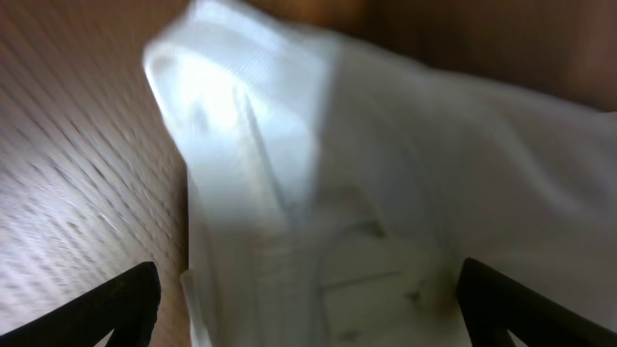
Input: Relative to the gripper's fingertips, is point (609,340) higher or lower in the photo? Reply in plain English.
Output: In the photo, point (609,340) appears lower than the gripper's fingertips.
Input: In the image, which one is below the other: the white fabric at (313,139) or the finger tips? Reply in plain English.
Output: The finger tips appear below the white fabric at (313,139) in the image.
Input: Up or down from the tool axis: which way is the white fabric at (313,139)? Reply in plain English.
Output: Go up.
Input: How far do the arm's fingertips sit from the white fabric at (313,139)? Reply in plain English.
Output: About 4.9 cm from the white fabric.
